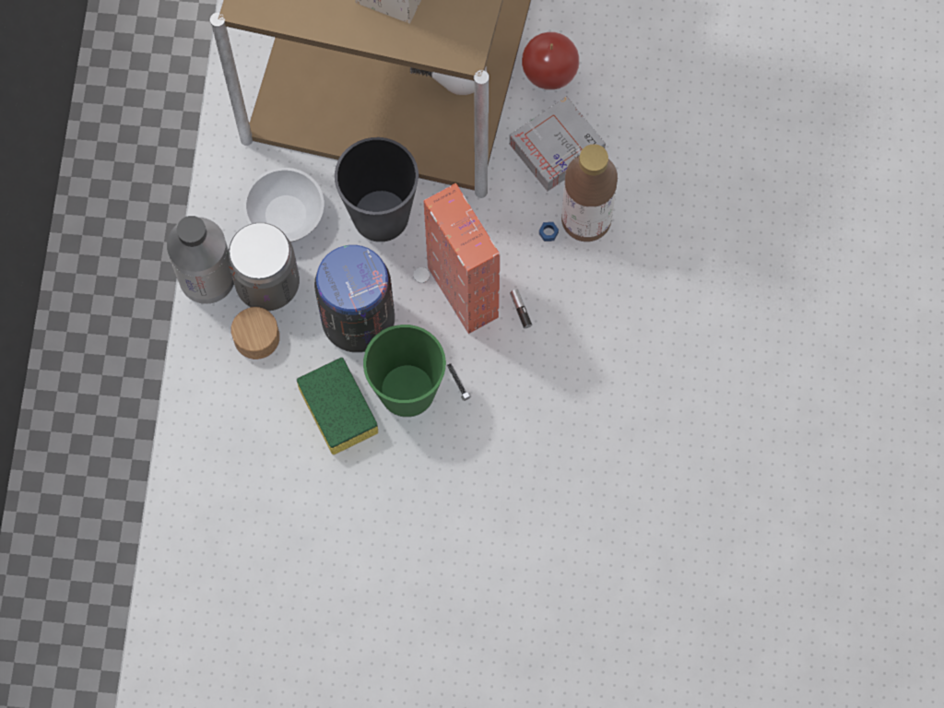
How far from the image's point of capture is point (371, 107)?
2.460 metres

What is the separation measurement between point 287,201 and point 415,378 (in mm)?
252

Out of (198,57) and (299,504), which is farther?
(198,57)

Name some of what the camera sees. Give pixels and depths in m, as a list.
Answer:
- cup (405, 369): 2.369 m

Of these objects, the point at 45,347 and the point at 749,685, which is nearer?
the point at 749,685

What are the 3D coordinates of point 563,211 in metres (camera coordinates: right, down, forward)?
(0.100, -0.155, 2.389)

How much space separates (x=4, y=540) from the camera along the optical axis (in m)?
3.042

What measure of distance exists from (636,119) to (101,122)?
42.23 inches

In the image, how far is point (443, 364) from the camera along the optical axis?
2.278m

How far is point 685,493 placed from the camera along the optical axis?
2.328 m

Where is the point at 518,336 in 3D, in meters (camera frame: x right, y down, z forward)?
(0.051, -0.019, 2.385)

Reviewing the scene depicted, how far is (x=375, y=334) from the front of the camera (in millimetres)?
2334

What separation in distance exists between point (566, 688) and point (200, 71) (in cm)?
136.5

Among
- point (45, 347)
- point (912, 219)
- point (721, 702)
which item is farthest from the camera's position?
point (45, 347)

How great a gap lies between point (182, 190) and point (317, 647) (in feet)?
3.654

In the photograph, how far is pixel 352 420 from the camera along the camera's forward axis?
7.612 feet

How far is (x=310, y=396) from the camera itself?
91.69 inches

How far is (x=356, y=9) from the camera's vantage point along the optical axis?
2189 millimetres
